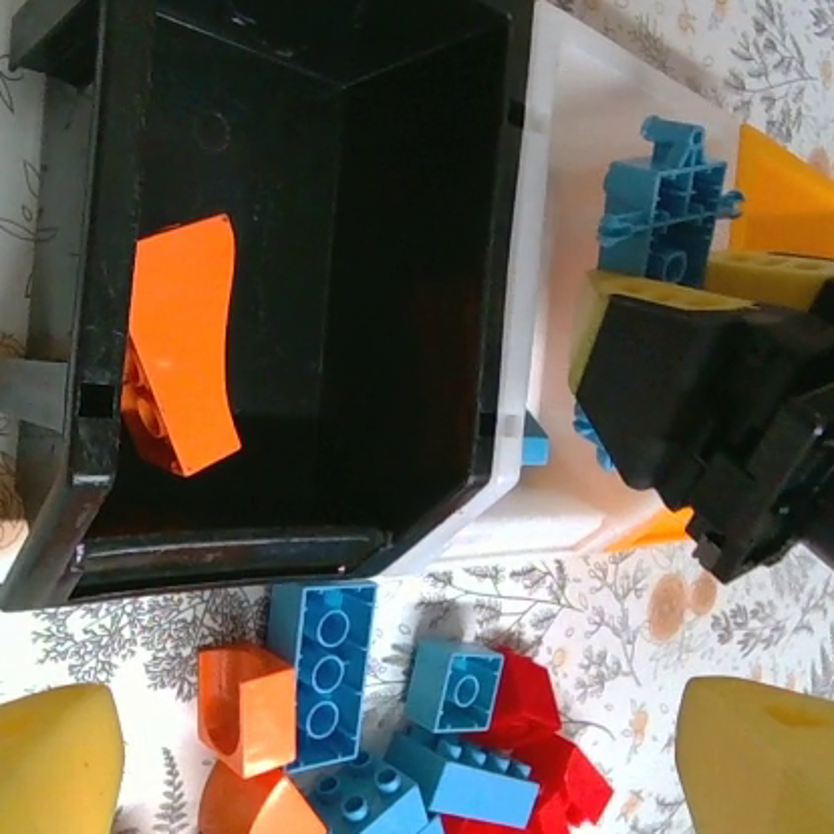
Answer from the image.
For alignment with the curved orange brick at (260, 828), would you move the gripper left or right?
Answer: Left.
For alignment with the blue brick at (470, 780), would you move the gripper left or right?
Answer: Right.
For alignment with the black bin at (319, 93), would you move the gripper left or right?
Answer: Left.
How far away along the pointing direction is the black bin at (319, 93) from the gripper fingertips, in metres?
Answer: 0.221 metres.
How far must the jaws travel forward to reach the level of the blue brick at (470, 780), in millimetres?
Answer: 146 millimetres.
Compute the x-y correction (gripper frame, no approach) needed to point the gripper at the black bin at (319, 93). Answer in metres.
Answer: Left: 0.025 metres / up: 0.058 metres.
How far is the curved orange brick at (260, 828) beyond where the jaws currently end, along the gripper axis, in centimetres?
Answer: 9.6 centimetres.
